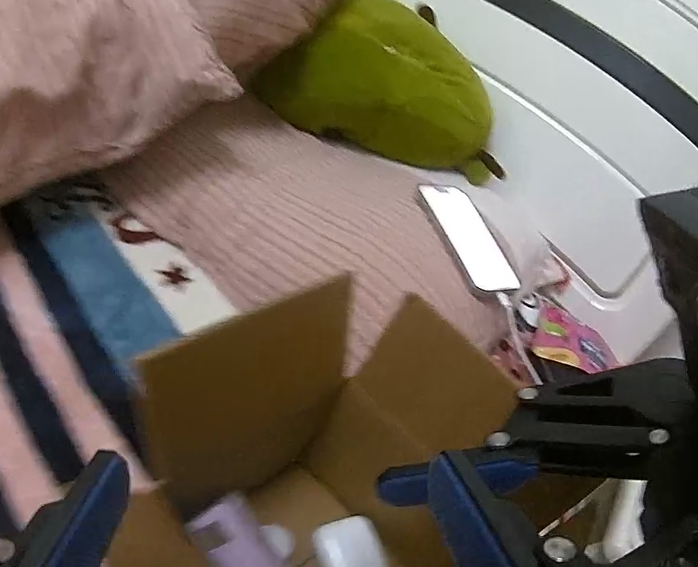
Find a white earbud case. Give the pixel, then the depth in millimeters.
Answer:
(350,554), 267 millimeters

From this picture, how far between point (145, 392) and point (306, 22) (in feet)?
1.68

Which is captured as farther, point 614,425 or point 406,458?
point 406,458

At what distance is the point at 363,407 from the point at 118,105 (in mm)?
353

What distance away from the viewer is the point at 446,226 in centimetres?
48.1

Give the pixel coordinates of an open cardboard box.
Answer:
[252, 394]

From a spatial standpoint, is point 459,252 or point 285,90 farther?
point 285,90

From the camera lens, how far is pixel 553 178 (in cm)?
61.9

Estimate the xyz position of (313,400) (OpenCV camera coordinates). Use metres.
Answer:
(-0.020, 0.067, 0.260)

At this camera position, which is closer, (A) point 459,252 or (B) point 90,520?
(B) point 90,520

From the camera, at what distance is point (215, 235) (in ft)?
1.42

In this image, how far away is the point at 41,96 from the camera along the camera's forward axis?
1.053ft

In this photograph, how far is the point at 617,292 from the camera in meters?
0.60

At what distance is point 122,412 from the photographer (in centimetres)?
30.5

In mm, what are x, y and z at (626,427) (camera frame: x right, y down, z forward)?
(108, 51, 149)

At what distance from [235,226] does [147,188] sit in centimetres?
12.2

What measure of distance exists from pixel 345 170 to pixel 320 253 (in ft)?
0.57

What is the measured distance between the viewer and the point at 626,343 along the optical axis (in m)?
0.60

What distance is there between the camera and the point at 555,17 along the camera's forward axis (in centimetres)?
55.5
